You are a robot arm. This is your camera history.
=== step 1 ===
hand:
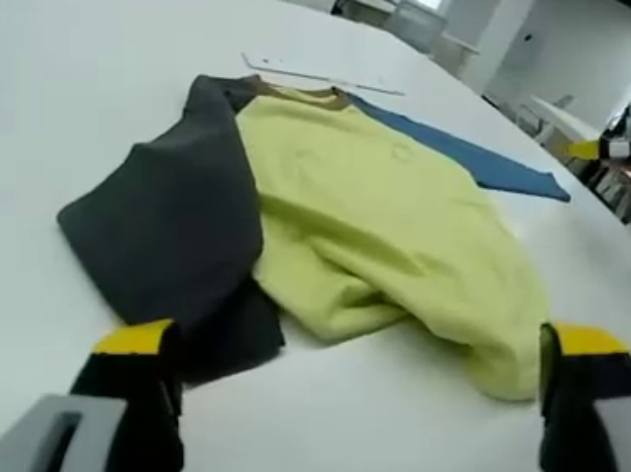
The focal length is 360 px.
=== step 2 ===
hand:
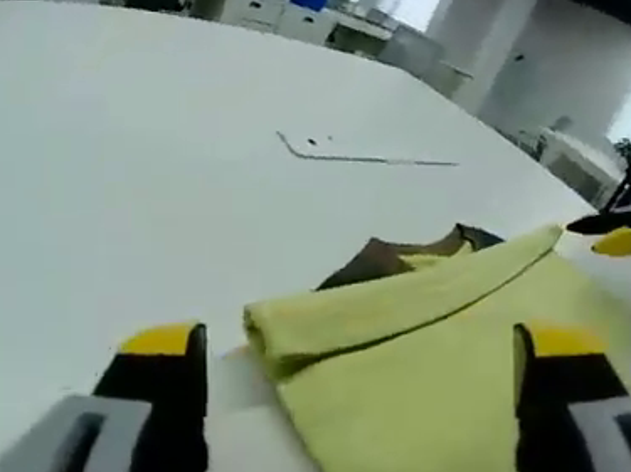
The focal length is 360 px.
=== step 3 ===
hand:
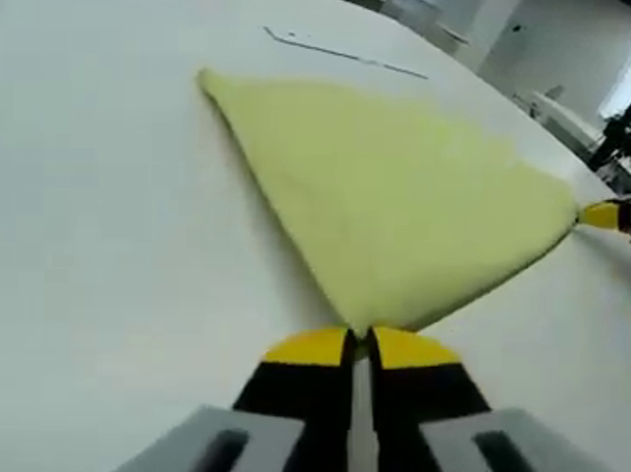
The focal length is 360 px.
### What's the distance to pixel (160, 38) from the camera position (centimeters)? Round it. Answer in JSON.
{"estimate_cm": 27}

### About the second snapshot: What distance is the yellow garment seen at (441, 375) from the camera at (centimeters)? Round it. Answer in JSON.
{"estimate_cm": 18}

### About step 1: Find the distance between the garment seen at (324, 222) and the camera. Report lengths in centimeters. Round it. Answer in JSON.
{"estimate_cm": 24}

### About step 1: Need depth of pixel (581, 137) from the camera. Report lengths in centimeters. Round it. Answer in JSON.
{"estimate_cm": 171}

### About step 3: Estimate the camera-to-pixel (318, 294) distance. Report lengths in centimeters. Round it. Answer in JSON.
{"estimate_cm": 15}

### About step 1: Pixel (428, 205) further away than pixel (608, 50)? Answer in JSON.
{"estimate": false}

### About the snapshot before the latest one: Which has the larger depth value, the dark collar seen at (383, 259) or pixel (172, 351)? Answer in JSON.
{"estimate": "dark collar seen at (383, 259)"}

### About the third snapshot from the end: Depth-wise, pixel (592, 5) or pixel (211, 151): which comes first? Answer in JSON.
{"estimate": "pixel (211, 151)"}

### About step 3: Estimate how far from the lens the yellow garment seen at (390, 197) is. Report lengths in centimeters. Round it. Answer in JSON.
{"estimate_cm": 21}

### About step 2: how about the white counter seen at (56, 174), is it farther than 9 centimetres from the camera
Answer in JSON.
{"estimate": true}

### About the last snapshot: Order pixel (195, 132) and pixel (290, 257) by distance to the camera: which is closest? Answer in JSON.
{"estimate": "pixel (290, 257)"}

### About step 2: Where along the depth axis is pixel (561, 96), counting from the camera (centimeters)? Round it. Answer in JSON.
{"estimate_cm": 365}

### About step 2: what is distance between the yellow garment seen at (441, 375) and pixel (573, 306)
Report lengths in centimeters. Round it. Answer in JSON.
{"estimate_cm": 22}

